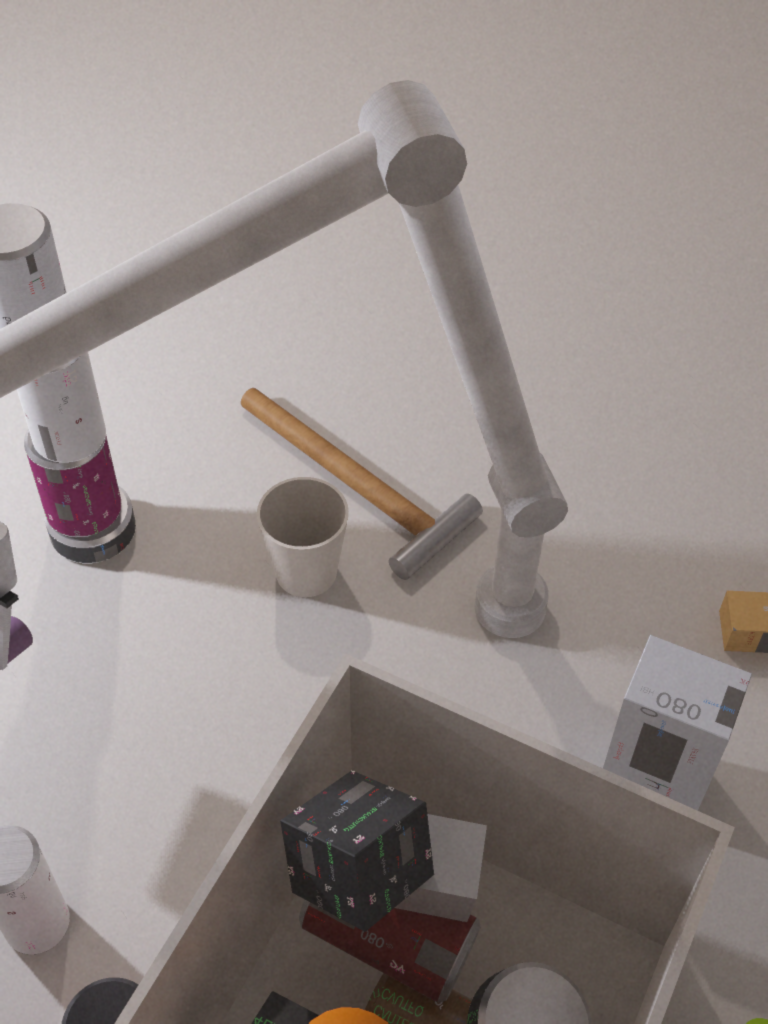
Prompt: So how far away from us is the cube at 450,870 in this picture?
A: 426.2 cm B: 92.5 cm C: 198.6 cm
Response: B

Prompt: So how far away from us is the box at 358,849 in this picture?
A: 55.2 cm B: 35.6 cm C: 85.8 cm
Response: C

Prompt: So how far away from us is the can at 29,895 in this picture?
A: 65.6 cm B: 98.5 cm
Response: B

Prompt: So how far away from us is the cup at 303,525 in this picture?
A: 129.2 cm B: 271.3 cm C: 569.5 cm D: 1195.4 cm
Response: A

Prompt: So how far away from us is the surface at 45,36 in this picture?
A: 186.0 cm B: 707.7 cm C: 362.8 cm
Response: A

